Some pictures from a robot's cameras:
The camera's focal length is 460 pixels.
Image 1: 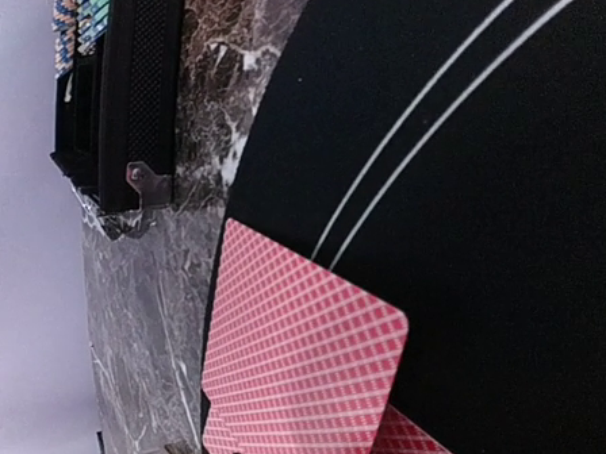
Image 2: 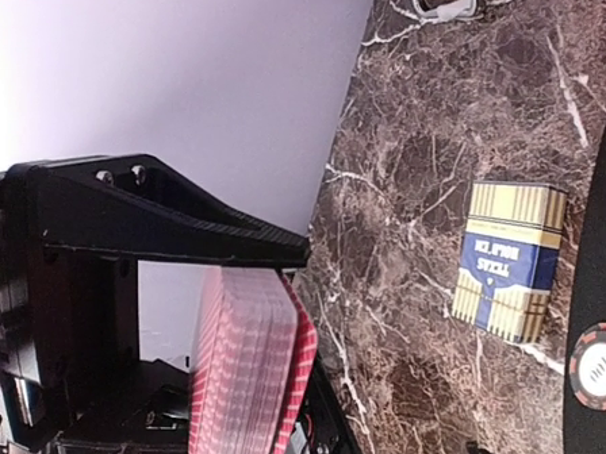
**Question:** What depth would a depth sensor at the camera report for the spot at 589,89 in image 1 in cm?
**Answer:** 5.4 cm.

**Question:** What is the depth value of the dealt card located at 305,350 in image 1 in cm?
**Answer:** 10.6 cm.

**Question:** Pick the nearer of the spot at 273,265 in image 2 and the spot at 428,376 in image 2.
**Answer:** The spot at 273,265 in image 2.

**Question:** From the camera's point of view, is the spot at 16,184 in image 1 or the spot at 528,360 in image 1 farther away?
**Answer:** The spot at 16,184 in image 1.

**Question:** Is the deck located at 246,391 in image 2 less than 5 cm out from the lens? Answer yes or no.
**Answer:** No.

